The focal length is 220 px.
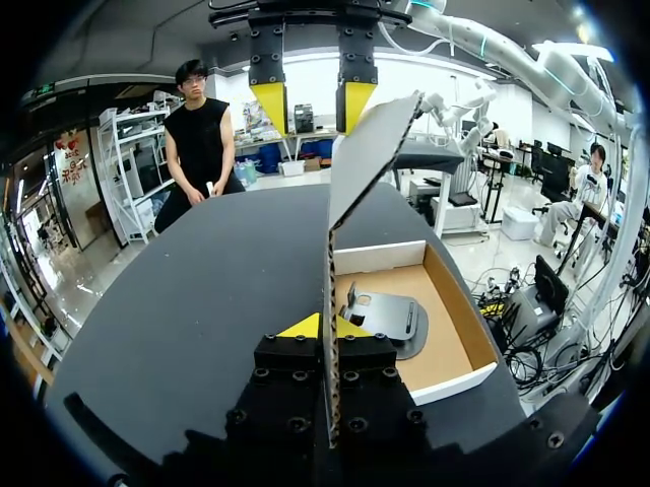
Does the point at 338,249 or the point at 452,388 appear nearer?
the point at 452,388

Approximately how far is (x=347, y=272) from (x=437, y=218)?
4.853ft

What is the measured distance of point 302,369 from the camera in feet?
0.232

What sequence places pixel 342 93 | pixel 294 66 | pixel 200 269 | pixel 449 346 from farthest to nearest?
pixel 294 66
pixel 200 269
pixel 449 346
pixel 342 93

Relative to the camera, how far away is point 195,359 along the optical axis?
0.179 meters

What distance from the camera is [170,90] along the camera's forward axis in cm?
263.7

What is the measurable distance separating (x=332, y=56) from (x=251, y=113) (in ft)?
7.359

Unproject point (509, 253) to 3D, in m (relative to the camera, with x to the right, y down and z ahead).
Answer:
(1.631, 0.132, 1.403)

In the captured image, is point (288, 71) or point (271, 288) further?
point (288, 71)

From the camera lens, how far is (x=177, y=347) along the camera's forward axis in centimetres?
18.9

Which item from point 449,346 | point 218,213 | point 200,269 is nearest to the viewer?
point 449,346

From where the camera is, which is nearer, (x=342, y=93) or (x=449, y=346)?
(x=342, y=93)

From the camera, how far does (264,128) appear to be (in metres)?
4.218

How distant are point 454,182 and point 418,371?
1887mm

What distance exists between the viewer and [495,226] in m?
1.760

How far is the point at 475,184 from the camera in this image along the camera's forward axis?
1902mm

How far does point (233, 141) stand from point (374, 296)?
1.320 meters

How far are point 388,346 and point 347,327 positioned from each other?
0.024 meters

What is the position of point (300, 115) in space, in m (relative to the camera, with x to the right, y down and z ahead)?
(-0.546, -2.521, 3.848)

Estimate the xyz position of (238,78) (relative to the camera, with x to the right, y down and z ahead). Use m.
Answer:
(-2.074, -3.744, 3.669)

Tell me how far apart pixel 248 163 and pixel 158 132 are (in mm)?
1843

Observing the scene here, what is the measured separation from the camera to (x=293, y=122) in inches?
161.85

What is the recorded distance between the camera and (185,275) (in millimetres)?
313
